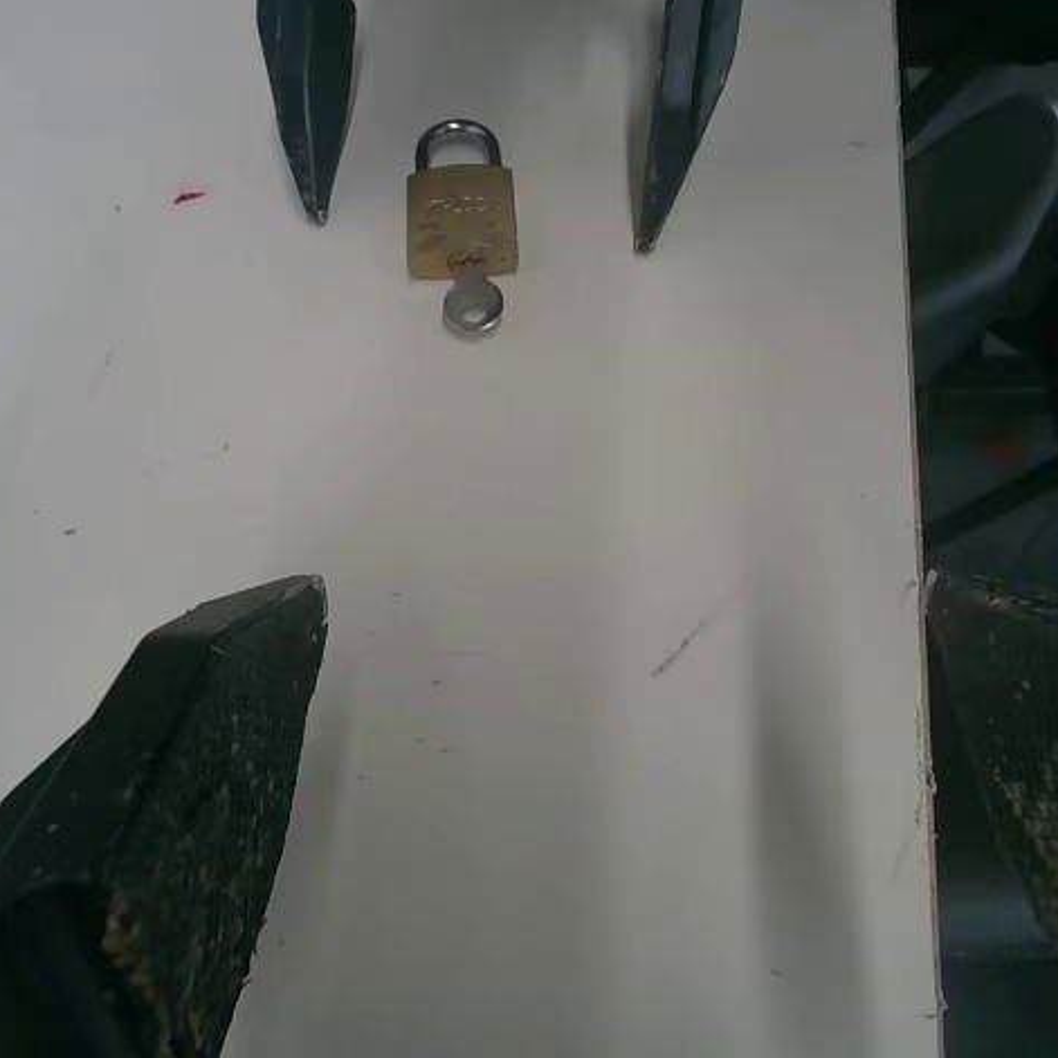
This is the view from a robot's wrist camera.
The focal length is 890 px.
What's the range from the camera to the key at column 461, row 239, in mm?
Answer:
184 millimetres
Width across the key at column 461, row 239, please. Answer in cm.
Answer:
2.3 centimetres
